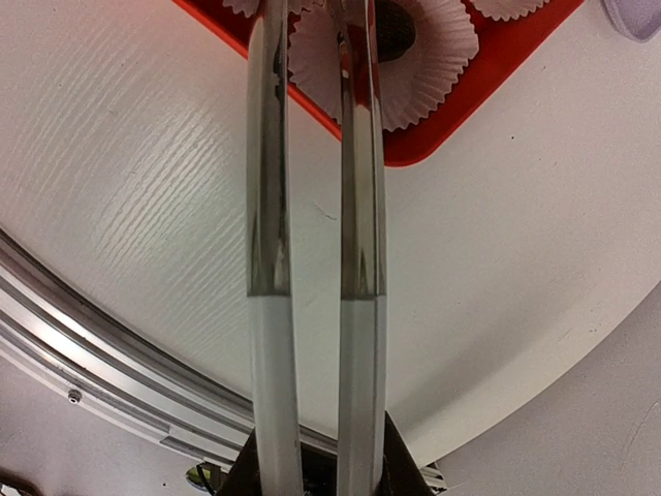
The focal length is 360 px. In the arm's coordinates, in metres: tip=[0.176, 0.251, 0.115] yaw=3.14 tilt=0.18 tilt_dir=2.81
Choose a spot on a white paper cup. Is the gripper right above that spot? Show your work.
White paper cup: pixel (416, 82)
Spot straight below the gripper: (282, 236)
Gap right in the picture ≈ 0.062 m
Gap up in the picture ≈ 0.085 m
Picture right, in the arm's axes = (cos(yaw), sin(yaw)) = (cos(3.14), sin(3.14)) = (-1.000, 0.002)
Picture up, in the arm's axes = (-sin(yaw), cos(yaw)) = (-0.002, -1.000)
Move = gap right · picture right + gap up · picture up = 0.062 · (-1.000, 0.002) + 0.085 · (-0.002, -1.000) = (-0.062, -0.085) m
Goal = tip + move = (0.176, 0.251) + (-0.062, -0.085) = (0.114, 0.166) m
Distance to move = √((-0.062)² + (-0.085)²) = 0.105 m
Lined up (within 0.02 m)? 0.105 ≥ 0.02, so no
